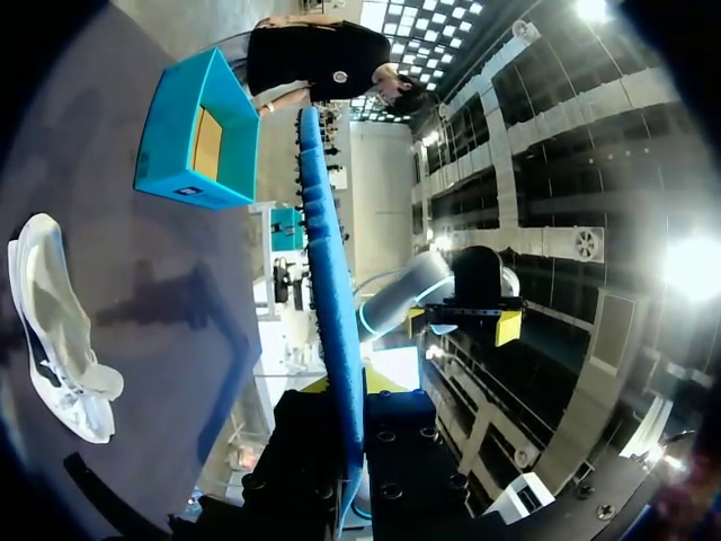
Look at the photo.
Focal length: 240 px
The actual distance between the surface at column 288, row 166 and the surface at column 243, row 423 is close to 5.06 m.
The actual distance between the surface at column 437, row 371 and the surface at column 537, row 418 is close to 3.93 m.
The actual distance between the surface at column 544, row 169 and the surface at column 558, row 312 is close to 3.00 m.
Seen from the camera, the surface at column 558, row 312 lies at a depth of 3.58 m.
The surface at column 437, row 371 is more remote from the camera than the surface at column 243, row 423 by 5.12 m.
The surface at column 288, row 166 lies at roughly 4.92 m from the camera.
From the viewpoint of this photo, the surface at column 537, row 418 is 3.50 m away.
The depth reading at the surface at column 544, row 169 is 3.49 m.
